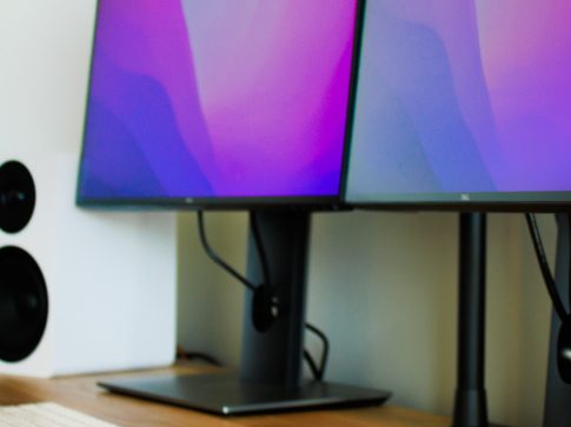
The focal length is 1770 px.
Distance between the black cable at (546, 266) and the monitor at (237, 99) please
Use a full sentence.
The direct distance between the black cable at (546, 266) and the monitor at (237, 99) works out to 0.5 meters.
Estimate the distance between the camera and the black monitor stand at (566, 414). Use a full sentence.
The black monitor stand at (566, 414) lies at roughly 1.4 meters from the camera.
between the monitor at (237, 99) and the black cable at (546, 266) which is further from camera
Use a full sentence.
Comparing the black cable at (546, 266) and the monitor at (237, 99), the more distant object is the monitor.
